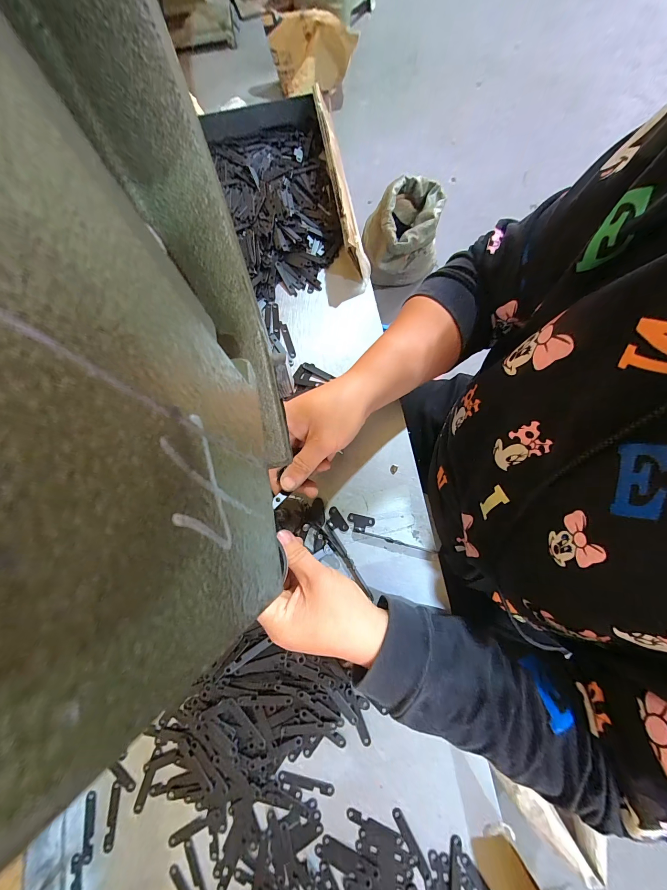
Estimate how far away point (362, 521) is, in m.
0.337
